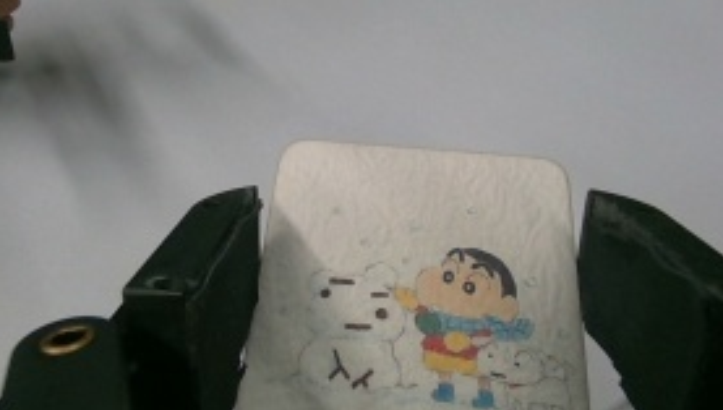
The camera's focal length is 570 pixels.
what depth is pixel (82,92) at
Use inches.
14.7
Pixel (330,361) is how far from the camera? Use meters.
0.081
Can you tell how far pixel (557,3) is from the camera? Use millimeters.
398
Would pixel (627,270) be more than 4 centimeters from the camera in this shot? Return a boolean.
true
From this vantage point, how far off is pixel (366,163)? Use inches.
3.7
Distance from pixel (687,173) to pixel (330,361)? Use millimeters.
279
